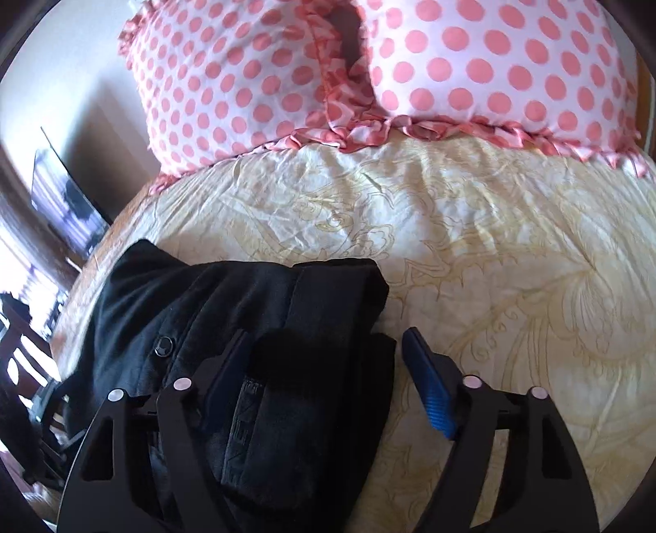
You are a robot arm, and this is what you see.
camera depth of point (x=317, y=476)	7.3 cm
line length point (x=317, y=476) to point (x=250, y=266)	12.8 cm
camera-to-point (x=256, y=251) distance	21.0 cm
camera depth of point (x=320, y=69)	26.0 cm
depth at point (x=267, y=253)	20.3 cm
camera-to-point (x=250, y=266) distance	16.1 cm
